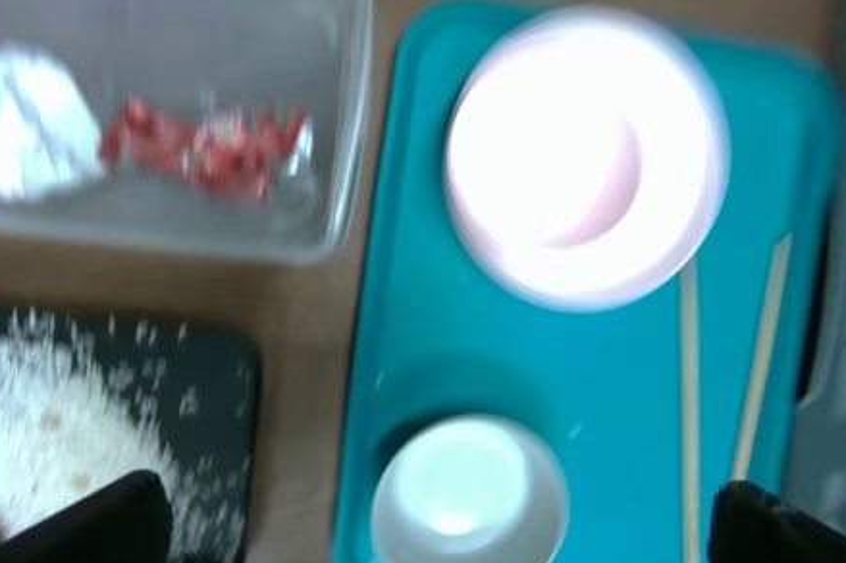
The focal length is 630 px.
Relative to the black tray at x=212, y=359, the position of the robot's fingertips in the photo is lower.
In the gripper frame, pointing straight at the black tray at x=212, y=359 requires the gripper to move down.
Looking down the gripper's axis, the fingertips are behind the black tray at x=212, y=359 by 0.271 meters.
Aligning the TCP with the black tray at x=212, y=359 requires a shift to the left.
